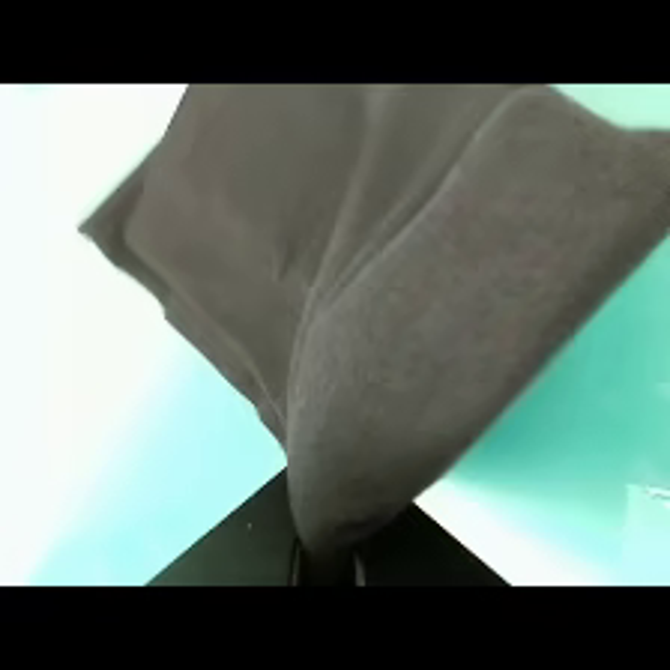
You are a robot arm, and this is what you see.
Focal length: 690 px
If you measured straight from point [219, 542] to point [258, 536] with a ruler, what would you get? I need it in centimeters.
Answer:
The distance is about 0.7 centimetres.
Is point [258, 536] more distant from the camera than 7 centimetres? True or false?
Answer:
true
Checking: how far is point [270, 518] from point [210, 533]? I need it in centimeters.
Answer:
They're about 1.2 centimetres apart.
